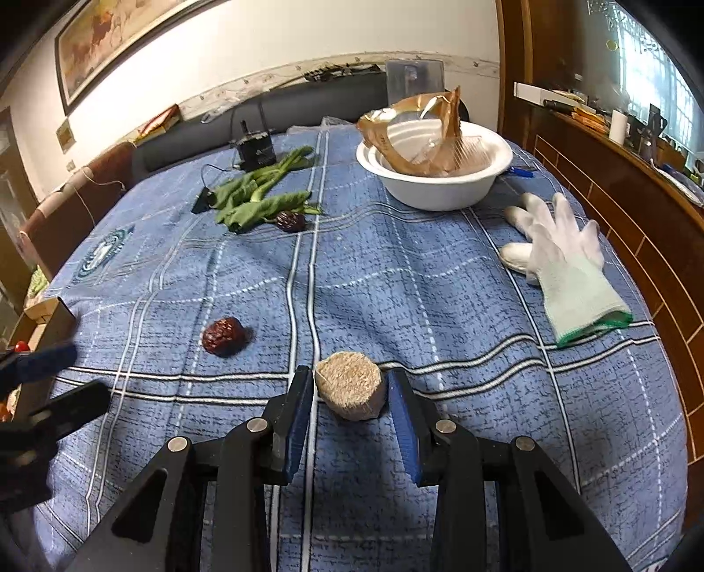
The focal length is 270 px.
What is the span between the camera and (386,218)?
8.60 inches

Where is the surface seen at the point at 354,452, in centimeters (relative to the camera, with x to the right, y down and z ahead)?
(0.3, 6.8, 11.1)

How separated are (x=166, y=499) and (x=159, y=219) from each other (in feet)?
1.34

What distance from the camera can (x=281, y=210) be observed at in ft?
0.82

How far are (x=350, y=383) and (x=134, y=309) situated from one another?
0.710ft

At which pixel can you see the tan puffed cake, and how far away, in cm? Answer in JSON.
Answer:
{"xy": [350, 391], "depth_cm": 11.1}

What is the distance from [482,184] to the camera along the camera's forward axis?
0.19 meters

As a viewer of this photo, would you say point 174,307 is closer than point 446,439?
No

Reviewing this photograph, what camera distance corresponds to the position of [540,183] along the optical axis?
0.794 feet

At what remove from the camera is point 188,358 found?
15.8cm

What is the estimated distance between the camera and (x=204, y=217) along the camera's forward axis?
0.946ft

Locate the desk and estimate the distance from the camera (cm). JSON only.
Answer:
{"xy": [440, 286], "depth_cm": 17.1}

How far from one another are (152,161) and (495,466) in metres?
1.77

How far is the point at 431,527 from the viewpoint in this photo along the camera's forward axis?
82 mm

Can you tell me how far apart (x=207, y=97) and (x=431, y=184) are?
1608 mm

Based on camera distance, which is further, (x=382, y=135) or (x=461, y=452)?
(x=382, y=135)

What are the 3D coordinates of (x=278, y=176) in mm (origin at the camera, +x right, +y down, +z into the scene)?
(-91, -168, 321)

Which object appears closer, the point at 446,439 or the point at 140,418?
the point at 446,439

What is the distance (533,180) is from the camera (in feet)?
0.82
